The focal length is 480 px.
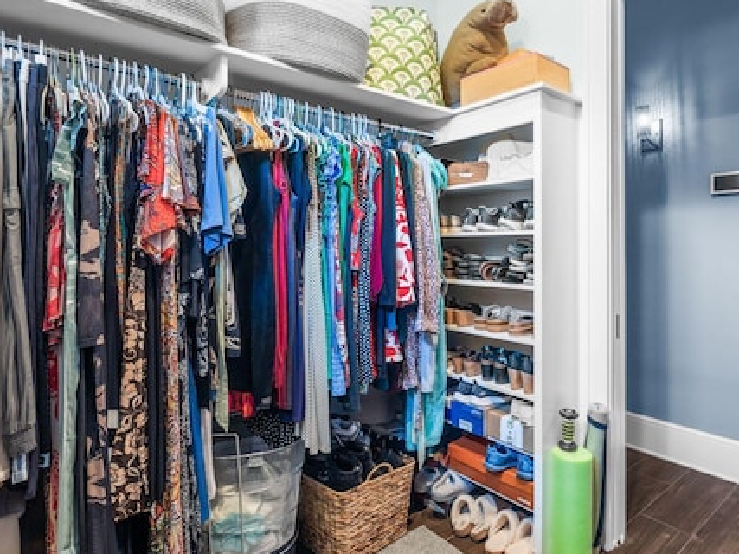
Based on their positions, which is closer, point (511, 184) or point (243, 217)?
point (243, 217)

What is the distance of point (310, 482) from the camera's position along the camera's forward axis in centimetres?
186

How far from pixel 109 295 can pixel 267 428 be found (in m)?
0.81

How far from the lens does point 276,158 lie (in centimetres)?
151

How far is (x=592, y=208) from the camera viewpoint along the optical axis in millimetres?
1762

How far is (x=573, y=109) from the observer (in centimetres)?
177

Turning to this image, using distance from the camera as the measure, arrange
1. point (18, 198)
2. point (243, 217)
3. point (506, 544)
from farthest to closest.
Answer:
point (506, 544) → point (243, 217) → point (18, 198)

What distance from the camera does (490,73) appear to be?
72.7 inches

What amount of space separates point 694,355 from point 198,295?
2.42 m

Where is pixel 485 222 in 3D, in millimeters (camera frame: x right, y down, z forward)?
(494, -232, 1983)

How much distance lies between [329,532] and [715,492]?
179 cm

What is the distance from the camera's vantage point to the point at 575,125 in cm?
178

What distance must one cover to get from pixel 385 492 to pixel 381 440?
0.86 feet

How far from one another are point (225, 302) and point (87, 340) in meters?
0.34

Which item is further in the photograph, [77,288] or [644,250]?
[644,250]

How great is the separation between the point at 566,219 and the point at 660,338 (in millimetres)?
1292

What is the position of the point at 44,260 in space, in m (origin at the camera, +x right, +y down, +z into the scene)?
(-0.74, -0.04, 1.19)

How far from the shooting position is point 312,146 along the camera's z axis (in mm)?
1563

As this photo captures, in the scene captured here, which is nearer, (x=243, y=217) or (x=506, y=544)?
(x=243, y=217)

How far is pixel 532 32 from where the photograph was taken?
1979mm

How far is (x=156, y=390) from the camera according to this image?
129 centimetres

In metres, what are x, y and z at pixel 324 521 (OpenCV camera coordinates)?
(-0.15, 0.86, 1.81)

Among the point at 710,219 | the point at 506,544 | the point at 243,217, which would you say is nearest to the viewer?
the point at 243,217
